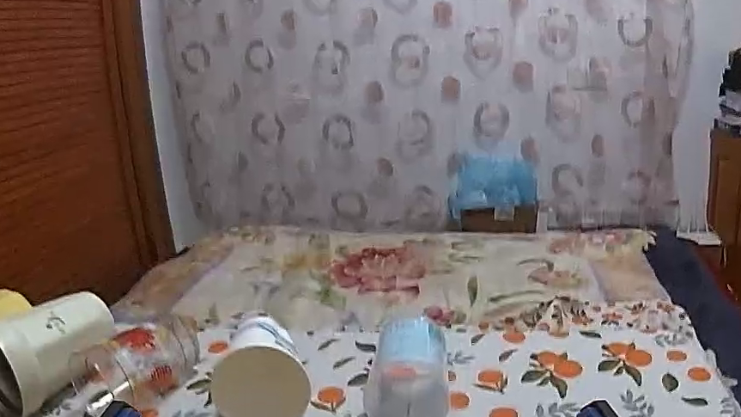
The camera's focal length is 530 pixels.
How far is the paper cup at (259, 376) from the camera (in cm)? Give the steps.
Physical size ≈ 7.0 cm
Edge pixels: (223, 355), (307, 405)
Apparent size = sqrt((307 - 223)^2 + (405 - 355)^2) = 98 px
Distance = focal length * physical size / apparent size = 530 * 7.0 / 98 = 37.9 cm
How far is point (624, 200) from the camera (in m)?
2.031
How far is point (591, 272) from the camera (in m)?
1.241
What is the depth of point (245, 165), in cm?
237.4
